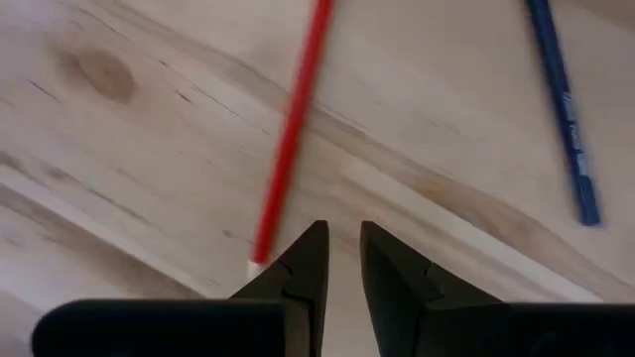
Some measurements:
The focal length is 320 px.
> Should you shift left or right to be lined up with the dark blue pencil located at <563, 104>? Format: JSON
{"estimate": "right"}
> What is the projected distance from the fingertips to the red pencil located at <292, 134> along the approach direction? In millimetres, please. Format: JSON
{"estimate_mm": 36}
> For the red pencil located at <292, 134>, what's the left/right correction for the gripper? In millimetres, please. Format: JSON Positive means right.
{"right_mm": -22}
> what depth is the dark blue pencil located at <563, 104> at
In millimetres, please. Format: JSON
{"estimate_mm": 131}
